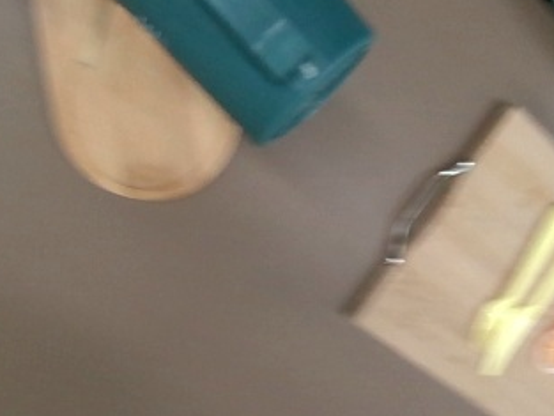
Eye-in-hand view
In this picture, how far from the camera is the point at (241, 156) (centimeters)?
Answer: 57.0 centimeters
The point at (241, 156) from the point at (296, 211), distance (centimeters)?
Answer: 6.8 centimeters
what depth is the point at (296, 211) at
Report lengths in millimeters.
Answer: 593 millimeters
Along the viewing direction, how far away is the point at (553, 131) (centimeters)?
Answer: 64.7 centimeters
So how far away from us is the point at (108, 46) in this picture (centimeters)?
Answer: 51.6 centimeters
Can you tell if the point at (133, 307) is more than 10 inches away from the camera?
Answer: yes
